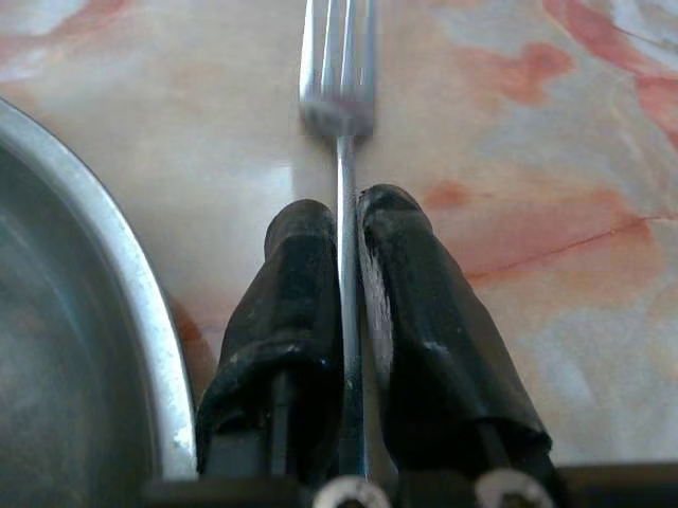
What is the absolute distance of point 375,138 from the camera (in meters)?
0.126

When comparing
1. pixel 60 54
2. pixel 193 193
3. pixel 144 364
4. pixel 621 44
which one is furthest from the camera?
pixel 621 44

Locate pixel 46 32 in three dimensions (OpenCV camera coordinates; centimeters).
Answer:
(-9.7, -7.3, 14.0)

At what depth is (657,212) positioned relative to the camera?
0.408 feet

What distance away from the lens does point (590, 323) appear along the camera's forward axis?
0.346 ft

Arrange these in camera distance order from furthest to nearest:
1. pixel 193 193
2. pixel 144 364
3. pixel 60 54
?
pixel 60 54 > pixel 193 193 > pixel 144 364

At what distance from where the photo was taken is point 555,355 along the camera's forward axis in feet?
0.332

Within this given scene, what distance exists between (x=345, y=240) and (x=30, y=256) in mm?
69

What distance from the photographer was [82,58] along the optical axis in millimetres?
134

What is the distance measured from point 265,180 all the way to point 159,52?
6.6 cm

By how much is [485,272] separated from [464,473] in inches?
2.12

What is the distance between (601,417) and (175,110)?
0.137 m

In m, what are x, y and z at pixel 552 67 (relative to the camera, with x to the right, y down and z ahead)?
(0.077, -0.067, 0.154)

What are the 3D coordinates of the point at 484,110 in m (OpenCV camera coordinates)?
(0.047, -0.046, 0.138)

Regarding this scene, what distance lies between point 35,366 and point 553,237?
12.6 cm

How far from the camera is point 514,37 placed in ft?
0.528

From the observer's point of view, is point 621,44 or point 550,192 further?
point 621,44

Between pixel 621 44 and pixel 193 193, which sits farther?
pixel 621 44

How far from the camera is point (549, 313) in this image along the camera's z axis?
0.106 meters

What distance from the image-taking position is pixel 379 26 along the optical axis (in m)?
0.153

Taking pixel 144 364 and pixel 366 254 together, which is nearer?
pixel 144 364

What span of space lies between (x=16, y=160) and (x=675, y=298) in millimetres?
153

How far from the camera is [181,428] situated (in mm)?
62
